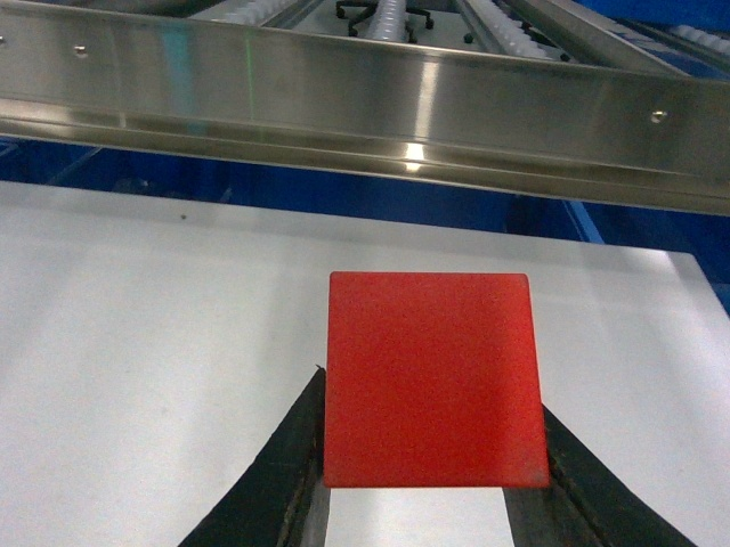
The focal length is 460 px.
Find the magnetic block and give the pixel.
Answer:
(431,342)

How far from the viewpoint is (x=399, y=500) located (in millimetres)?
277

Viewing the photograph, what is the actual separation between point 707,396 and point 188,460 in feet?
1.236

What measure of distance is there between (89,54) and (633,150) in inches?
15.52

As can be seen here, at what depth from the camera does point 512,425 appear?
0.240 feet

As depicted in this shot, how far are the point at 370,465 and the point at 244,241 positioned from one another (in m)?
0.370

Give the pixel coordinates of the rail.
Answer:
[376,101]

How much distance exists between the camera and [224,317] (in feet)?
1.177

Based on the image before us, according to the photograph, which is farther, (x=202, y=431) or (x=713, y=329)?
(x=713, y=329)

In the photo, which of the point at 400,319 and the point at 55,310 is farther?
the point at 55,310

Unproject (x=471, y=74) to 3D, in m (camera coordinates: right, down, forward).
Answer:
(0.064, -0.140, 0.304)

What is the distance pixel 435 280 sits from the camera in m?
0.081

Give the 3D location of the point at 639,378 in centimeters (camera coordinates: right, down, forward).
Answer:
(20.4, 7.3, 35.4)

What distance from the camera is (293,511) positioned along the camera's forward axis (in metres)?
0.064

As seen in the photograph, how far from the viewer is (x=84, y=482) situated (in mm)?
272

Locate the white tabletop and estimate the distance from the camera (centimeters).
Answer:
(148, 342), 33.9 centimeters

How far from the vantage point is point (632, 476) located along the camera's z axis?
0.301 m

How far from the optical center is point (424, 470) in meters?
0.072

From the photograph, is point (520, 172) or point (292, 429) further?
point (520, 172)

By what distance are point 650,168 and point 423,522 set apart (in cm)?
30.1
